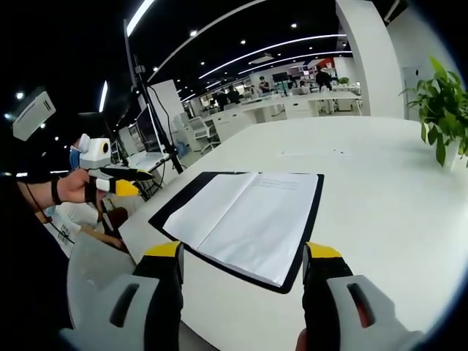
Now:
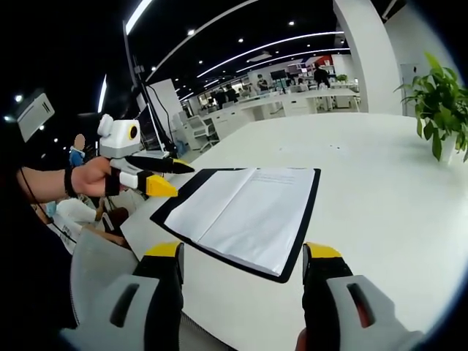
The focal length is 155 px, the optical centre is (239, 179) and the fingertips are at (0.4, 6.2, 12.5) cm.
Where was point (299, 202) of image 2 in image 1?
[301, 209]
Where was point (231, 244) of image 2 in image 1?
[231, 253]
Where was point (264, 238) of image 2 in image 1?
[265, 247]
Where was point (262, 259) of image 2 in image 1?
[263, 270]
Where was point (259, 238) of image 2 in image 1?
[260, 246]
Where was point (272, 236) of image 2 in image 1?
[274, 245]
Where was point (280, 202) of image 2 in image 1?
[282, 208]
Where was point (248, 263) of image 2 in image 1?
[249, 273]
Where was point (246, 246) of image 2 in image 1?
[246, 255]
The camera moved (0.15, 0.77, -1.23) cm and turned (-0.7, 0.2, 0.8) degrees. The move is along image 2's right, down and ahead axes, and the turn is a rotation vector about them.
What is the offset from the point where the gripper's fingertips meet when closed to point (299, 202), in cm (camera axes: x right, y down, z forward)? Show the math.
Same point in image 1: (301, 209)
Lens distortion: small
Corrected for the turn = (301, 209) rotated by (0.7, -0.2, -0.8) degrees = (301, 206)
Shift in y = 206 - 202 = 4 px, too small to triangulate
Depth ≈ 31.4 cm
Right of the camera ≈ 12.8 cm
Down from the camera ≈ 5.0 cm
From the fingertips = (right, down, depth) - fingertips = (12.8, 5.0, 31.4) - (0.4, 6.2, 12.5) = (12.4, -1.2, 18.9) cm
Between the fingers? no
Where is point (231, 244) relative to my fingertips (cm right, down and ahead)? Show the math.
Same point in image 1: (231, 253)
Lens distortion: small
Corrected for the turn = (231, 253) rotated by (0.7, -0.2, -0.8) degrees = (232, 251)
Shift in y = 251 - 244 = 7 px, too small to triangulate
Depth ≈ 27.3 cm
Right of the camera ≈ -1.6 cm
Down from the camera ≈ 12.4 cm
From the fingertips = (right, down, depth) - fingertips = (-1.6, 12.4, 27.3) - (0.4, 6.2, 12.5) = (-2.0, 6.2, 14.8) cm
Between the fingers? no
